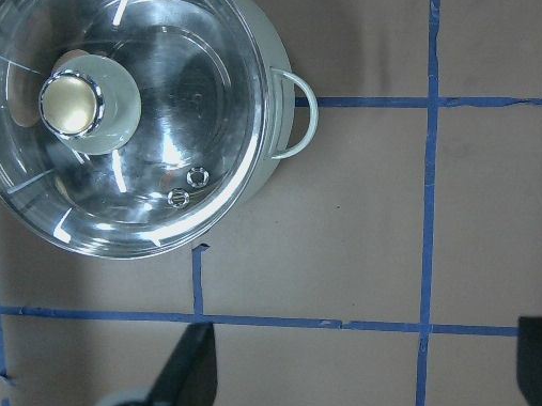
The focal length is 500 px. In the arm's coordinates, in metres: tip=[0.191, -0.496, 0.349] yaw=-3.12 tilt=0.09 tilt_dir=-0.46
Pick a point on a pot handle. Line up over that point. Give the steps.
Pot handle: at (289, 76)
Going straight down, the gripper lands at: (367, 184)
Offset right in the image ≈ -0.058 m
Offset up in the image ≈ 0.102 m
Image right, in the arm's axes = (cos(yaw), sin(yaw)) = (cos(-3.12), sin(-3.12)) = (-1.000, -0.022)
Image up, in the arm's axes = (-sin(yaw), cos(yaw)) = (0.022, -1.000)
Move = offset right · image right + offset up · image up = -0.058 · (-1.000, -0.022) + 0.102 · (0.022, -1.000) = (0.060, -0.101) m
New position = tip + move = (0.191, -0.496) + (0.060, -0.101) = (0.251, -0.597) m
Length of the move = √(0.060² + (-0.101)²) = 0.117 m
Lined up already (within 0.02 m)? 0.117 ≥ 0.02, so no
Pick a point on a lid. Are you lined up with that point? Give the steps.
Lid: at (125, 103)
Going straight down, the gripper lands at: (367, 184)
Offset right in the image ≈ -0.164 m
Offset up in the image ≈ 0.083 m
Image right, in the arm's axes = (cos(yaw), sin(yaw)) = (cos(-3.12), sin(-3.12)) = (-1.000, -0.022)
Image up, in the arm's axes = (-sin(yaw), cos(yaw)) = (0.022, -1.000)
Move = offset right · image right + offset up · image up = -0.164 · (-1.000, -0.022) + 0.083 · (0.022, -1.000) = (0.166, -0.079) m
New position = tip + move = (0.191, -0.496) + (0.166, -0.079) = (0.357, -0.575) m
Length of the move = √(0.166² + (-0.079)²) = 0.184 m
Lined up (within 0.02 m)? 0.184 ≥ 0.02, so no
